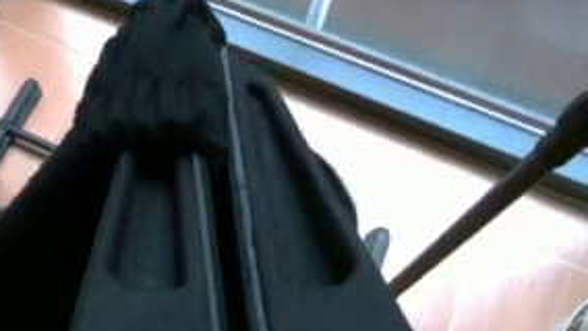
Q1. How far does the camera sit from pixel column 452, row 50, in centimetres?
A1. Approx. 138.9cm

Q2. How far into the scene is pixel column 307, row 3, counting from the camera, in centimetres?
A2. Approx. 140.3cm

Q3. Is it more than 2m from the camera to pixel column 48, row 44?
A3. No

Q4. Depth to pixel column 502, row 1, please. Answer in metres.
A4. Approx. 1.232m

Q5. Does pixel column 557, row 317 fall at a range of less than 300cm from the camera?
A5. Yes

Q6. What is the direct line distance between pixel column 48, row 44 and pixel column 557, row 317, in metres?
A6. Approx. 1.149m

